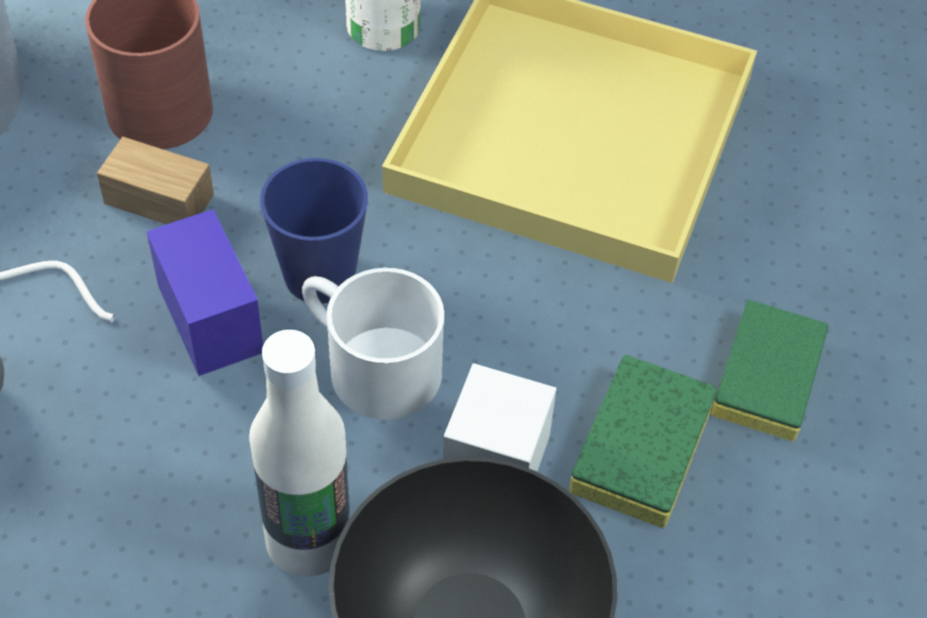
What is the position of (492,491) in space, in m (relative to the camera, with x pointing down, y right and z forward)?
(0.125, 0.020, 1.058)

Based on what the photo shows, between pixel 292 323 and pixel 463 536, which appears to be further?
pixel 292 323

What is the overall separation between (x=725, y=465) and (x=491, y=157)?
0.339 meters

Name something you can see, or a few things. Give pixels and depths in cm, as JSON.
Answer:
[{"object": "bottle", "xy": [298, 461], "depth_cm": 94.6}, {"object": "cup", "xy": [315, 211], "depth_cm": 120.3}]

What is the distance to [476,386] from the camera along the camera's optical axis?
1081 millimetres

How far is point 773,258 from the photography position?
4.081 ft

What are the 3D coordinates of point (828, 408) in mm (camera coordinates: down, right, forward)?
(75, 275, 1159)

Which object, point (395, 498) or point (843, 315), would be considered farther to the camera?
point (843, 315)

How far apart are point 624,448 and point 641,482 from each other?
29mm

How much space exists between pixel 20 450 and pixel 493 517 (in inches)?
13.73

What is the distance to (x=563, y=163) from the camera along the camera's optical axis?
4.243 feet

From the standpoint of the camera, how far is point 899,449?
44.89 inches

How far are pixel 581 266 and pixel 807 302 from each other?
0.181 meters

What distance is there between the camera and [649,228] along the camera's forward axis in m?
1.254

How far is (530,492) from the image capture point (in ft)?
3.444

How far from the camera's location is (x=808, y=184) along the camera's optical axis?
1.292 meters

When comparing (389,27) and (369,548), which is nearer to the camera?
(369,548)

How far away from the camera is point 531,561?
106.0 cm
